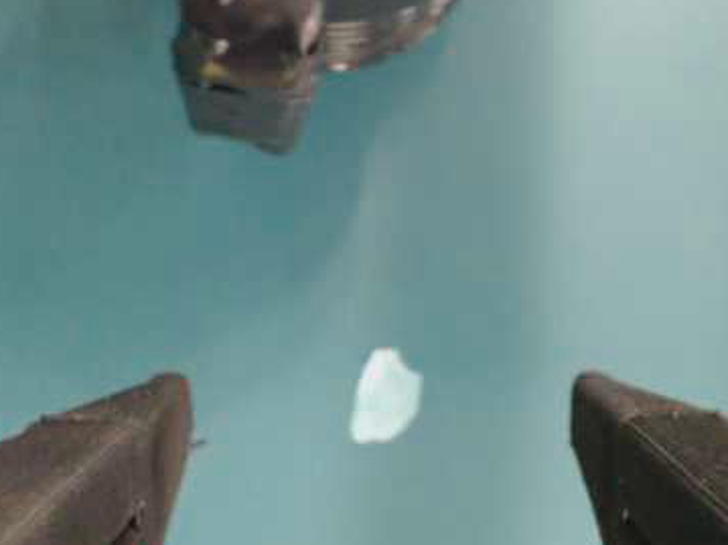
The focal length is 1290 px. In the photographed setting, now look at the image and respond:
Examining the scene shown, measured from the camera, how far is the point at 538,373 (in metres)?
0.254

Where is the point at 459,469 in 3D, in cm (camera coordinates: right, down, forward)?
(1.9, 3.8, 24.9)

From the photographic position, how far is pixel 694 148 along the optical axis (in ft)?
0.870

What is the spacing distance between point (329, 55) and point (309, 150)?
20 mm

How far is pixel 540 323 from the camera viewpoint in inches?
10.08

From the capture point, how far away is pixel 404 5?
23.5cm

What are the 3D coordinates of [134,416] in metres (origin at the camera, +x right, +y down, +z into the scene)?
(-0.025, 0.016, 0.141)

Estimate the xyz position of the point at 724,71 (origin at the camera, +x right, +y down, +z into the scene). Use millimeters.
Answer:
(75, -42, 269)

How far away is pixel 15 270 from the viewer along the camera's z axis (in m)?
0.252

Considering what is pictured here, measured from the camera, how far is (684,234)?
0.858 ft

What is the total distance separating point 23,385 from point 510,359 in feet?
0.310

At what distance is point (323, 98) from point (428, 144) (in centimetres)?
2.3

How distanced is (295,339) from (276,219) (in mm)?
24

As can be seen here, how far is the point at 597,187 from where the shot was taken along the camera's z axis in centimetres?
26.2

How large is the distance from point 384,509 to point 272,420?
2.8 cm

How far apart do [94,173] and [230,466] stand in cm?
6.4

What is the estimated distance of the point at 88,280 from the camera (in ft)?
0.829

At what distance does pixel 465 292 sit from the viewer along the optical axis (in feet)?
0.841
